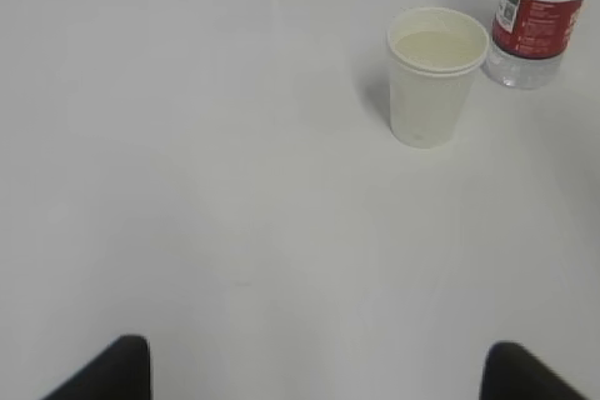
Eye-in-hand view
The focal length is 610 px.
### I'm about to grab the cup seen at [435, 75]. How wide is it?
61 mm.

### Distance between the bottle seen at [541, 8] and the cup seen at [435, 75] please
126 mm.

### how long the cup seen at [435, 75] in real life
100 mm.

